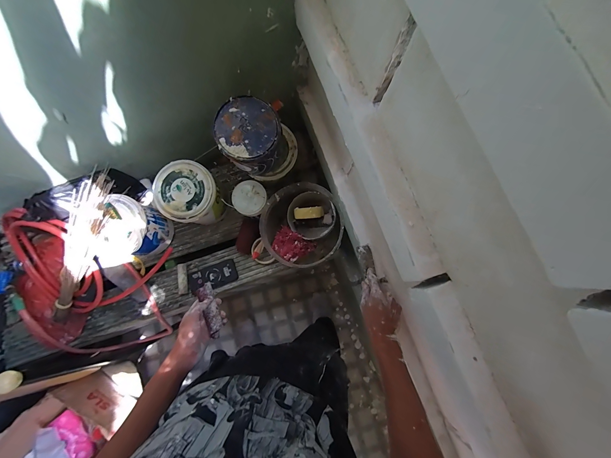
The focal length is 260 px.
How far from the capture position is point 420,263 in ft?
1.289

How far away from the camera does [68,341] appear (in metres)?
0.860

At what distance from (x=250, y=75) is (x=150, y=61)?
0.717 ft

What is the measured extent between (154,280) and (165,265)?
0.061 m

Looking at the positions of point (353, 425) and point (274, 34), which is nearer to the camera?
point (274, 34)

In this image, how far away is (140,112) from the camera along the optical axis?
65.7 cm

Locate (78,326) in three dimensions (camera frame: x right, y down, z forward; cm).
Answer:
(-76.4, 32.7, 88.0)

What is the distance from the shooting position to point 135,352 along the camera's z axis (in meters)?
1.031

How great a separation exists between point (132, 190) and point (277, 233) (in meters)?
0.489

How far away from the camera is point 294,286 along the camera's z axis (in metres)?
1.435

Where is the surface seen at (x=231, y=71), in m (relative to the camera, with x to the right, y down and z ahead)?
(-0.180, -0.381, 0.633)

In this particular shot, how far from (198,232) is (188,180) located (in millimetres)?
250

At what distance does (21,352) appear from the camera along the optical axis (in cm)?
86.2

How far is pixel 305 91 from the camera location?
2.436 ft

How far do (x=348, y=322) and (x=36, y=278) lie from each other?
131.4 centimetres

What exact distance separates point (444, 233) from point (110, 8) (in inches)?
25.03

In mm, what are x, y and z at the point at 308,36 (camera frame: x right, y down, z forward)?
(5, -379, 514)

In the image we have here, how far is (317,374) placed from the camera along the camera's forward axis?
18.43 inches

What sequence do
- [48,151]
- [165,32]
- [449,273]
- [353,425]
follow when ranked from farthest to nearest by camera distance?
[353,425] → [48,151] → [165,32] → [449,273]

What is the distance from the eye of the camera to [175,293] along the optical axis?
909 mm

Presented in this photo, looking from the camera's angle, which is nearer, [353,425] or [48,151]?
[48,151]

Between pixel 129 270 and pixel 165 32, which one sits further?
pixel 129 270

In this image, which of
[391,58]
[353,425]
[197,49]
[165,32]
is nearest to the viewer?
[391,58]
